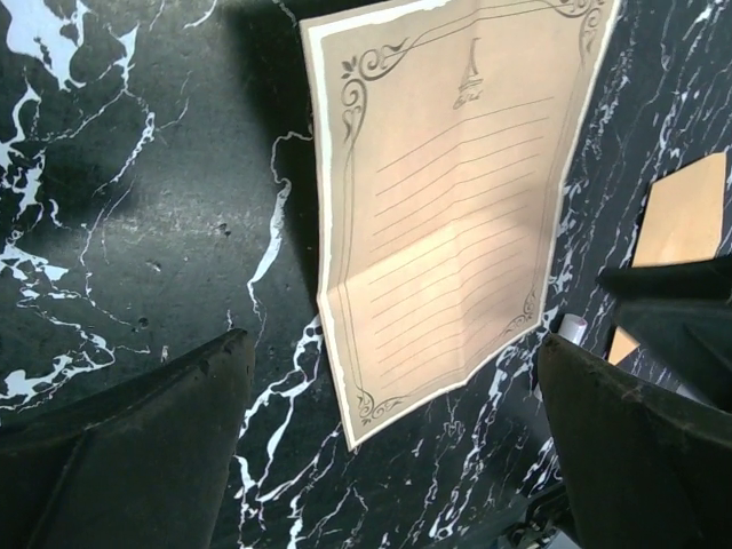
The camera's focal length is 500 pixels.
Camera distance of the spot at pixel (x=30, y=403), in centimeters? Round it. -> The camera is 19 cm from the spot at pixel (x=30, y=403).
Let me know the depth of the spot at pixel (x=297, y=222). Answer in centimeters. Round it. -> Roughly 23 cm from the viewpoint.
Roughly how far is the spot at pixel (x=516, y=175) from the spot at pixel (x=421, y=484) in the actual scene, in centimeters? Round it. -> 26 cm
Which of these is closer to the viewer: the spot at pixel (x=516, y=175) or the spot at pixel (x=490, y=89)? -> The spot at pixel (x=490, y=89).
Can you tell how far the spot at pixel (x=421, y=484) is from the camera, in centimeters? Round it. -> About 40 cm.
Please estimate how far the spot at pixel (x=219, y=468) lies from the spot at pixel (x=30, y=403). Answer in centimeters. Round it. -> Roughly 11 cm in a straight line.
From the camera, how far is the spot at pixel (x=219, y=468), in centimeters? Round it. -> Depth: 12 cm.
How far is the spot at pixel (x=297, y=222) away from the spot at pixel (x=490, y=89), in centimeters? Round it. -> About 12 cm apart.
